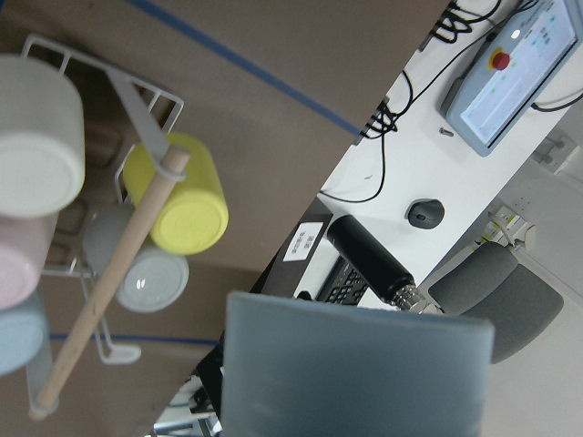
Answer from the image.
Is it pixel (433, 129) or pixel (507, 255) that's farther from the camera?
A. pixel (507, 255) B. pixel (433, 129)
A. pixel (507, 255)
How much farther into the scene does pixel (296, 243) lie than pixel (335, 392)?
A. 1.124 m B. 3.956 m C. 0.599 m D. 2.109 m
C. 0.599 m
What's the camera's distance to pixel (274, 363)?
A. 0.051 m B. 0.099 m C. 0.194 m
B. 0.099 m
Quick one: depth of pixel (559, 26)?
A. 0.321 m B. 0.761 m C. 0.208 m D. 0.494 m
B. 0.761 m
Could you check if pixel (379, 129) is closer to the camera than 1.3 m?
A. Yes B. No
A. Yes
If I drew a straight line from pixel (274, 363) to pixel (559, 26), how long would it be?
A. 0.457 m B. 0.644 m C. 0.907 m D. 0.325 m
C. 0.907 m
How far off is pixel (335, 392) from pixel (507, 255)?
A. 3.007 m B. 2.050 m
B. 2.050 m
